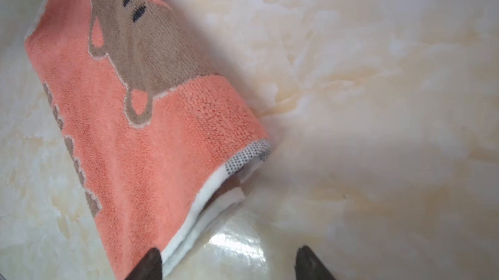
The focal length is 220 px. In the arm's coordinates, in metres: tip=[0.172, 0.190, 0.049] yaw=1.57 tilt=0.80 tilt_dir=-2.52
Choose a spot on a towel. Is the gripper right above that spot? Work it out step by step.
Towel: pixel (165, 137)
Where the gripper would land: (257, 237)
Error right in the image ≈ -0.047 m
Error up in the image ≈ 0.054 m
Image right, in the arm's axes = (cos(yaw), sin(yaw)) = (cos(1.57), sin(1.57)) = (0.001, 1.000)
Image up, in the arm's axes = (-sin(yaw), cos(yaw)) = (-1.000, 0.001)
Move = error right × image right + error up × image up = -0.047 × (0.001, 1.000) + 0.054 × (-1.000, 0.001) = (-0.054, -0.047) m
New position = tip + move = (0.172, 0.190) + (-0.054, -0.047) = (0.118, 0.143) m
Length of the move = √((-0.054)² + (-0.047)²) = 0.072 m
Lined up (within 0.02 m)? 0.072 ≥ 0.02, so no
